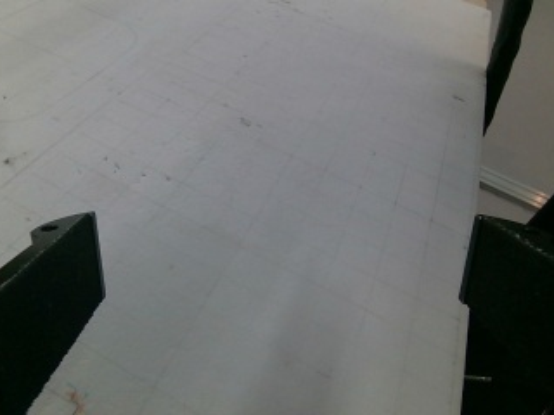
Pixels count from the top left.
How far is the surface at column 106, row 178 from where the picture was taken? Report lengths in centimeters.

That's 20.4 cm.

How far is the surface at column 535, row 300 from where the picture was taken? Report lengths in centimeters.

Depth: 7.8 cm.

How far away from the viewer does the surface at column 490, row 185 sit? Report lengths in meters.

1.219 m from the camera.

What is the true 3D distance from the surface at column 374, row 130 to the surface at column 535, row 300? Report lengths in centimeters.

roughly 22.1 cm

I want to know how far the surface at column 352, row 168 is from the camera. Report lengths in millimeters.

About 254 mm.

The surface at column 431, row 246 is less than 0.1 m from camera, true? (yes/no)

No

